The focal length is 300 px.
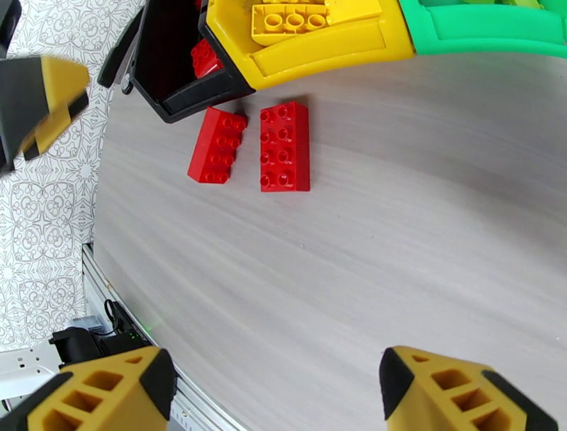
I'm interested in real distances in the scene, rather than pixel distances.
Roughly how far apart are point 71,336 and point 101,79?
375 millimetres

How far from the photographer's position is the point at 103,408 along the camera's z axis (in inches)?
1.96

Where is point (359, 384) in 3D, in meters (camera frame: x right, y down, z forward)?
(0.060, 0.127, 0.198)

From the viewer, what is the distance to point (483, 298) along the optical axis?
0.15m

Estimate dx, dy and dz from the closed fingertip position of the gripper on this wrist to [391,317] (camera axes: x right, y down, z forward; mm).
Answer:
(72, 17, 94)

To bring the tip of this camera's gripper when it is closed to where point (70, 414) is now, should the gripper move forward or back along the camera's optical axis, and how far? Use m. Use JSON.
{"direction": "back", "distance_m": 0.047}

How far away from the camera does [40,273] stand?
19.37 inches

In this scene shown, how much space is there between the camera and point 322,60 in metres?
0.17

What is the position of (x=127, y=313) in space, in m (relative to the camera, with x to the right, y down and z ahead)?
(-0.257, 0.157, 0.429)

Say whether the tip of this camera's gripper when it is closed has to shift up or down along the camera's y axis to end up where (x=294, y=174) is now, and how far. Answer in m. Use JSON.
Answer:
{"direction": "up", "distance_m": 0.079}

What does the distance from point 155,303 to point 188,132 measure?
0.23 meters

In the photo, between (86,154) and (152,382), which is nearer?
(152,382)

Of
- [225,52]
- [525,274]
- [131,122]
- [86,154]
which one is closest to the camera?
[525,274]

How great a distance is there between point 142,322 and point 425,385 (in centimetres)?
43.6

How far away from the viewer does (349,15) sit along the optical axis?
5.86 inches

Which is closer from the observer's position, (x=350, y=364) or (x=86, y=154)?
(x=350, y=364)

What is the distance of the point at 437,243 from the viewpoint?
165 millimetres

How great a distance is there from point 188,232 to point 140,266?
134mm

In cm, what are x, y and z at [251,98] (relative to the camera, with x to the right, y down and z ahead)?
(-2.7, -10.6, 24.8)

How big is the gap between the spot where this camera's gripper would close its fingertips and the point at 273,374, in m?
0.18

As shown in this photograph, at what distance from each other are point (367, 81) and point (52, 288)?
0.74 m

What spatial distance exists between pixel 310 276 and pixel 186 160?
0.602 ft

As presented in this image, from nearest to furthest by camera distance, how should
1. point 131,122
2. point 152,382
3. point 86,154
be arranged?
point 152,382 → point 131,122 → point 86,154

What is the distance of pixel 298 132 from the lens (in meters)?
0.20

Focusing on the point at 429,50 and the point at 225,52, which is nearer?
the point at 429,50

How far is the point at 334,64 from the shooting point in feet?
0.54

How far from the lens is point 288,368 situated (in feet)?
0.78
